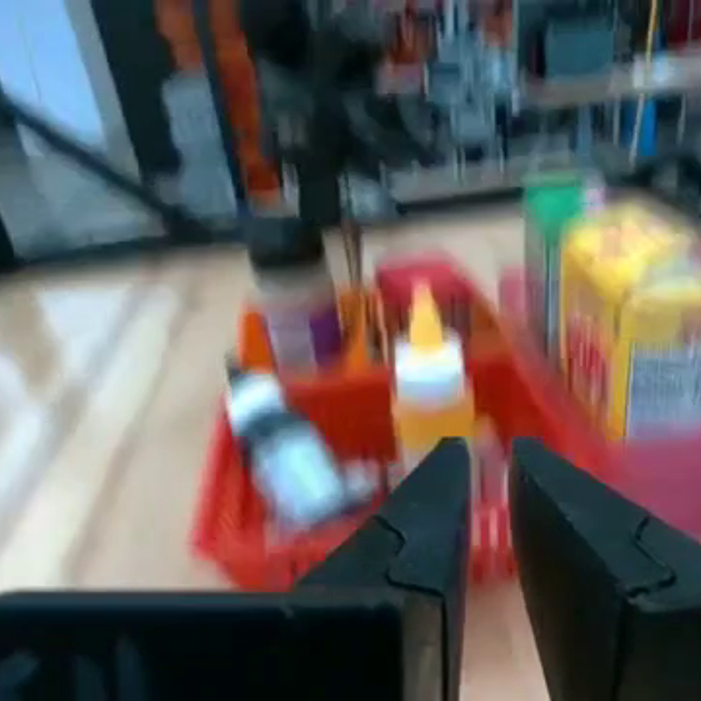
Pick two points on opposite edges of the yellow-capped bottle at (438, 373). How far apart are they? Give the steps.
Physical size ≈ 2.6 cm
Edges: (396, 380), (463, 370)
Size in the image = √((463 - 396)² + (380 - 370)²) = 68 px
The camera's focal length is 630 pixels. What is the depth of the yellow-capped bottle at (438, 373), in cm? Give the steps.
Depth = focal length × physical size / size in the image = 630 × 2.6 / 68 = 24.1 cm
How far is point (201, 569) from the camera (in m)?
0.288
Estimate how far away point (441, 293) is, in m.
0.343
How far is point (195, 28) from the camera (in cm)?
247.7
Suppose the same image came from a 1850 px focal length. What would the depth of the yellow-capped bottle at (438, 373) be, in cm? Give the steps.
Depth = focal length × physical size / size in the image = 1850 × 2.6 / 68 = 70.7 cm
